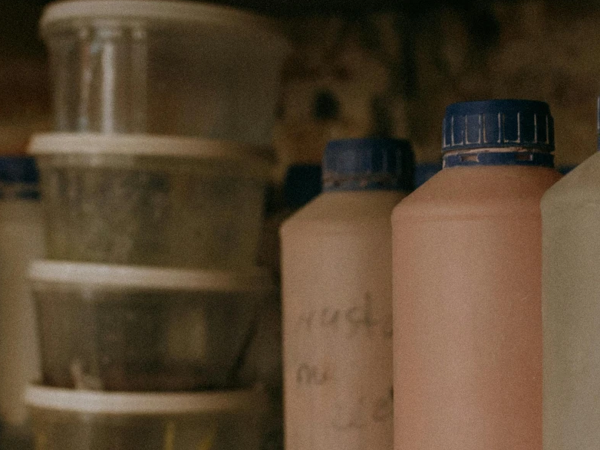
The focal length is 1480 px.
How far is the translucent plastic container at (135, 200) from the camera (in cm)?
111.6
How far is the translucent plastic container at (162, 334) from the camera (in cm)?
112.7
